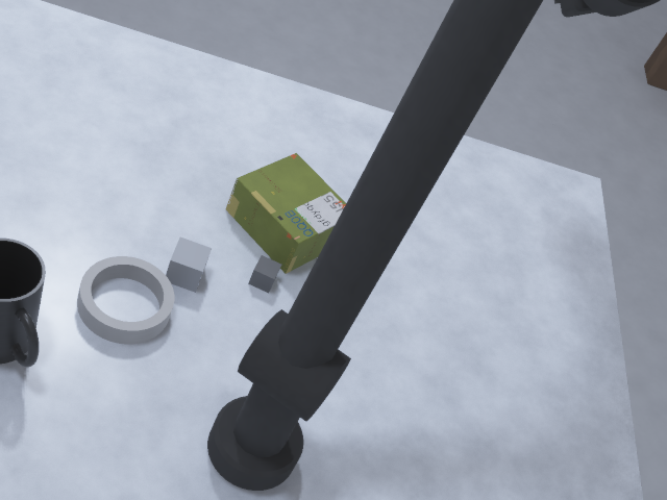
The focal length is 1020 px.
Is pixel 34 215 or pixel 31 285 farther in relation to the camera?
pixel 34 215

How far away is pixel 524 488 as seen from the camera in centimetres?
109.4

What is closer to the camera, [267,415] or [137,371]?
[267,415]

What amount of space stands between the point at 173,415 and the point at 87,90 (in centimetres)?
47.7

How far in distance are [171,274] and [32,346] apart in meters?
0.213

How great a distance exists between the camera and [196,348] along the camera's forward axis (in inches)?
42.44

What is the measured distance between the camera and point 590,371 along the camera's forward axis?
1.238 meters

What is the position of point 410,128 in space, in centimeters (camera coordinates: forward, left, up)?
(72.8, -5.5, 8.7)

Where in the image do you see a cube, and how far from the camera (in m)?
[265, 274], 1.141 m

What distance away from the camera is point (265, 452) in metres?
0.970

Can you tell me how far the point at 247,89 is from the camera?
1.382 metres

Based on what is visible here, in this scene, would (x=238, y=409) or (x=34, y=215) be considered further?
(x=34, y=215)

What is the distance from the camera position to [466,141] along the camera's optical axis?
1459 mm

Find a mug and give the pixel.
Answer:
(20,310)

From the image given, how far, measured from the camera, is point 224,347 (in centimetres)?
109.0

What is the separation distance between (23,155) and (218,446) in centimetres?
43.8

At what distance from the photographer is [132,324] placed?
3.421ft

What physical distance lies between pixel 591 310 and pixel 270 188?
0.449 metres

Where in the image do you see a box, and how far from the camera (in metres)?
(286, 210), 1.172 metres

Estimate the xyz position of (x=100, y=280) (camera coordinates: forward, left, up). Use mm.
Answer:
(1090, 250, -33)
